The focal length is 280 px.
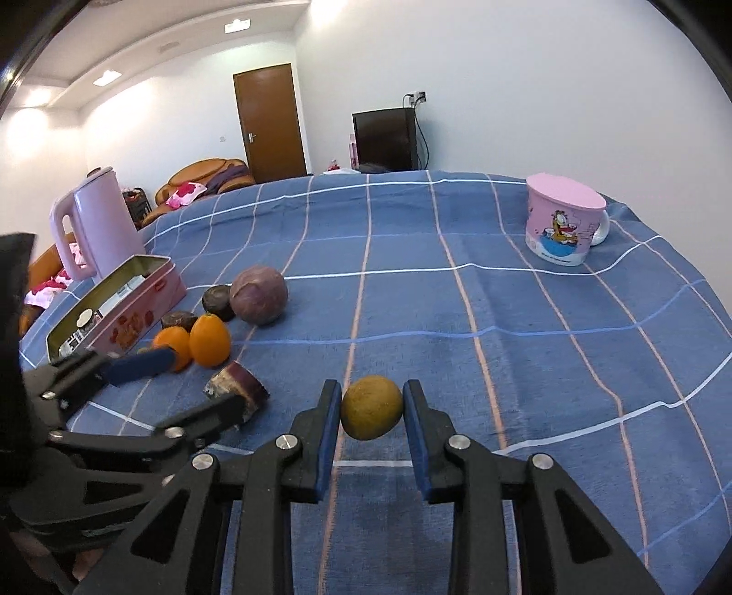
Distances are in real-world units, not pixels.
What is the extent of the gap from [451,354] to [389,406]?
0.295 ft

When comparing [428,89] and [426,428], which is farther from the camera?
[428,89]

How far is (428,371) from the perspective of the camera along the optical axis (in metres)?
0.17

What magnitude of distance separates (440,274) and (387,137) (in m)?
1.65

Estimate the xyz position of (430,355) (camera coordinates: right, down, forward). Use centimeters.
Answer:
(4.1, 2.7, 18.4)

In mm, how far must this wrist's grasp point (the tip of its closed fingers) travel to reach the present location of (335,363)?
65

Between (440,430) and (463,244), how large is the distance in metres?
0.27

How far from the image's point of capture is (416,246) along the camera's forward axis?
12.24 inches

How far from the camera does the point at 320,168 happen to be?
3495mm

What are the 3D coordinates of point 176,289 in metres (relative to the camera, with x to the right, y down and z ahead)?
(-0.224, -0.029, 0.271)

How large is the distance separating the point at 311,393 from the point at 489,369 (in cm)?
11.4

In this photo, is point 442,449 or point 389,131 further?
point 389,131

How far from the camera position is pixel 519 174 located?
97.2 centimetres

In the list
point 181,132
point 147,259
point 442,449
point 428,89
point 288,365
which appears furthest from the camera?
point 181,132

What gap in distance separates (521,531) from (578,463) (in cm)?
9.7

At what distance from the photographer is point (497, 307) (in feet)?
0.70

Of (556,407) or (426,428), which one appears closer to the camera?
(426,428)

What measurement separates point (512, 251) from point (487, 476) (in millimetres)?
294

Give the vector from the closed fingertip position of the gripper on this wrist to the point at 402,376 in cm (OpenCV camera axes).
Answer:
(2.0, 0.2, 4.4)

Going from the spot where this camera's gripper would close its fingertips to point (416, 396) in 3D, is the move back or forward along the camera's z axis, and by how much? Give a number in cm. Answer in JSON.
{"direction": "back", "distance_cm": 2.7}

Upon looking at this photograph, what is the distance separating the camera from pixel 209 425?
0.344 feet

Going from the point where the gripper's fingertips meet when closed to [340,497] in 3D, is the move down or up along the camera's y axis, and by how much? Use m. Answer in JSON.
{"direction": "down", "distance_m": 0.054}

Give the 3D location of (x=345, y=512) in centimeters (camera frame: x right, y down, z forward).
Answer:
(-1.1, 9.5, 11.2)

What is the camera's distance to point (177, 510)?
0.04m

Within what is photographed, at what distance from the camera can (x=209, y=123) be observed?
283.7 cm

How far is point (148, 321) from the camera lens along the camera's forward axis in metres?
0.24

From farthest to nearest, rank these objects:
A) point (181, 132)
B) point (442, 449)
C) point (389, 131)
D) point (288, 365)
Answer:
point (181, 132) → point (389, 131) → point (288, 365) → point (442, 449)
